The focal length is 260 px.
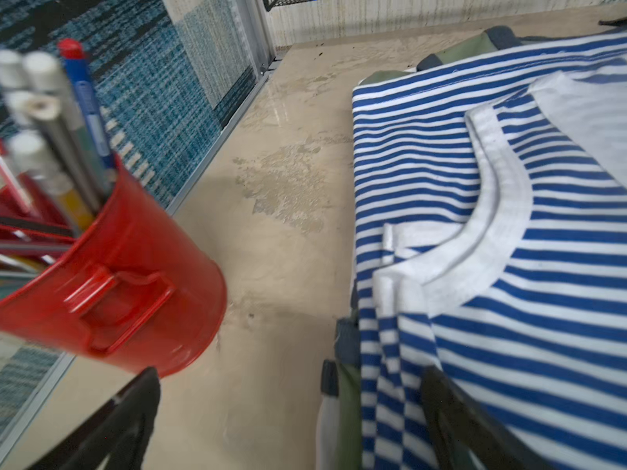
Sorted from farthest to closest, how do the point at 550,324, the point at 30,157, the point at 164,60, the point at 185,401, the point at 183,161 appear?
the point at 183,161 > the point at 164,60 > the point at 185,401 > the point at 550,324 > the point at 30,157

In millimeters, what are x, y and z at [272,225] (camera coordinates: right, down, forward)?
(-37, -8, 231)

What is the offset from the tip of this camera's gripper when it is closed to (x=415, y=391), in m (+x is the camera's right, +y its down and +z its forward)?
(0.046, 0.007, 0.007)

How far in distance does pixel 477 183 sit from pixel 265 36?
438 millimetres

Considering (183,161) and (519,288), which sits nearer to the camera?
(519,288)

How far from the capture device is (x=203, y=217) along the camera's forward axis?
0.251m

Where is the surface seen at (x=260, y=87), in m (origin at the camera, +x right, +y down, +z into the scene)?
(-0.085, -0.217, 0.400)

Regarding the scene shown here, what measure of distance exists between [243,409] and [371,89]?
9.45 inches

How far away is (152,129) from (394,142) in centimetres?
26.7

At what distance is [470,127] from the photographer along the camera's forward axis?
184mm

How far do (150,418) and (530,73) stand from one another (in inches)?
10.72

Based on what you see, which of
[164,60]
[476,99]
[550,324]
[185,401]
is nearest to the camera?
[550,324]

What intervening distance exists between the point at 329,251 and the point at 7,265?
188mm

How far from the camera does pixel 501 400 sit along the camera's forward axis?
10.1cm

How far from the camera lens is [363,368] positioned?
118 millimetres

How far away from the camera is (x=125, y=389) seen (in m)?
0.070

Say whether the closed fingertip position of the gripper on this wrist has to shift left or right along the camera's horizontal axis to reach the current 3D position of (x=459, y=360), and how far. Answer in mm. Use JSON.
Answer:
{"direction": "right", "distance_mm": 65}

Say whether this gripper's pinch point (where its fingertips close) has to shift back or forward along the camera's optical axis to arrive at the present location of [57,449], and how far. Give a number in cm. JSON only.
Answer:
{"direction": "back", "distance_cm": 4.3}

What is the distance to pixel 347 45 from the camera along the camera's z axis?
1.302 feet

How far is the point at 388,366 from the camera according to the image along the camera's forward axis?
0.111 metres

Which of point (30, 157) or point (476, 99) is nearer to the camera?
point (30, 157)

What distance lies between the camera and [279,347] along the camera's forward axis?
172 mm

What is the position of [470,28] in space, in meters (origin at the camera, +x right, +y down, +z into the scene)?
(0.201, -0.251, 0.351)

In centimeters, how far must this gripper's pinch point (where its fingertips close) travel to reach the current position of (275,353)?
8.1

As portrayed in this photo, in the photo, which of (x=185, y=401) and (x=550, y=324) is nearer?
(x=550, y=324)

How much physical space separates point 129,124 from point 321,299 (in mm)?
265

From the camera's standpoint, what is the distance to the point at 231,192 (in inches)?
10.43
